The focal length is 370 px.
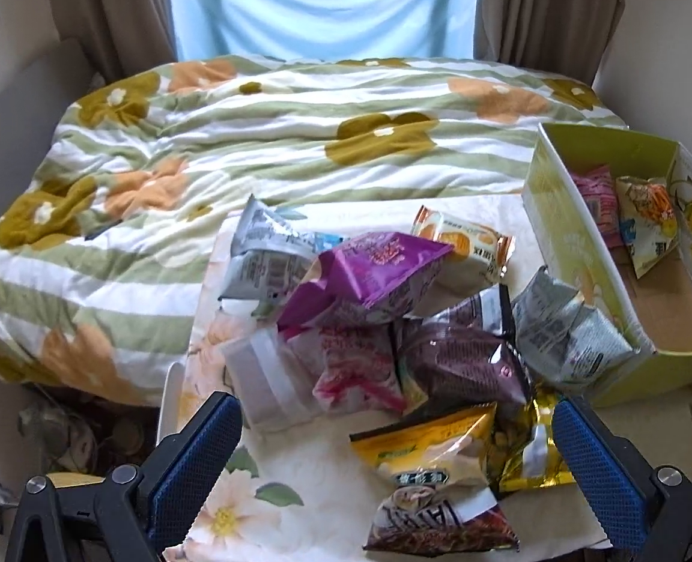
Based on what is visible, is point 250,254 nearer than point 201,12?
Yes

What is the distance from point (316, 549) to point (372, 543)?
0.051 meters

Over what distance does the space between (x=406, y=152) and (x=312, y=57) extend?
92.1 cm

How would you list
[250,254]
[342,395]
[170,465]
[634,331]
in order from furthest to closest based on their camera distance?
[250,254]
[342,395]
[634,331]
[170,465]

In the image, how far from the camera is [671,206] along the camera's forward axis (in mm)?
324

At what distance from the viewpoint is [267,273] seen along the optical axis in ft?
1.124

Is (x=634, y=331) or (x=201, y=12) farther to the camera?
(x=201, y=12)

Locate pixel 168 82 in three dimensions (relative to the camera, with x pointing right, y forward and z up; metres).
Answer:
(-0.614, 1.006, 0.653)

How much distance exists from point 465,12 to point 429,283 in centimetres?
146.7

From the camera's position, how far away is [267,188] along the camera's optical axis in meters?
0.777

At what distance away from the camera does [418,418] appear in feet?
0.901

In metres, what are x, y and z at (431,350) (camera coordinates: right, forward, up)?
(0.065, 0.274, -0.053)

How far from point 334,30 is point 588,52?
105.8 cm

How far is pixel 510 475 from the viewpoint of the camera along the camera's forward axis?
0.734 ft

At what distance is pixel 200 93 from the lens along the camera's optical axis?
100.4 centimetres

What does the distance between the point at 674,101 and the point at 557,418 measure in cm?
131.4

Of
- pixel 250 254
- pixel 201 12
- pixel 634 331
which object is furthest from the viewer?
pixel 201 12

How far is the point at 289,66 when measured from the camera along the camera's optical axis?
112.5 cm

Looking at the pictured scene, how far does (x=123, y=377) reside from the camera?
0.630 meters

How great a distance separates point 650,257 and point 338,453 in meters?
0.428

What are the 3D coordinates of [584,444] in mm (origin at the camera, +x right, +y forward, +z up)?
(62, 77, -44)

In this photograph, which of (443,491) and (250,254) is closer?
(443,491)

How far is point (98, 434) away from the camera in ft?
2.894
